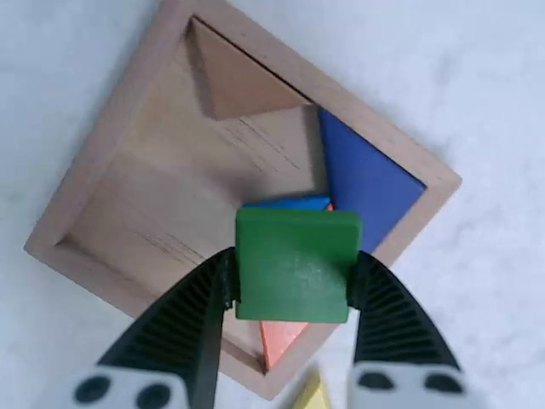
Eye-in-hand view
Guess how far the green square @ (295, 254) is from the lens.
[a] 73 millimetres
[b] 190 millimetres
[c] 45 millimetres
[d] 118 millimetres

[d]

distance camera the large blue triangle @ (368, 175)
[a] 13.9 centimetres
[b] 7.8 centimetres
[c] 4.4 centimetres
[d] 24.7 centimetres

[a]

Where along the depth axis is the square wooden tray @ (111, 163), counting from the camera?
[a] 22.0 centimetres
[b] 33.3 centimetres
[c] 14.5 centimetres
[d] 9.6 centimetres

[c]

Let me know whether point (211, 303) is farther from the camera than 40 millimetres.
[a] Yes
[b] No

[a]

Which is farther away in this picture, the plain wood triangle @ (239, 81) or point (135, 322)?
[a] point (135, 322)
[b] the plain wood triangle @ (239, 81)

[b]

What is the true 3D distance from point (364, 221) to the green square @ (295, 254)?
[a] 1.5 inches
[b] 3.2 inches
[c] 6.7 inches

[a]

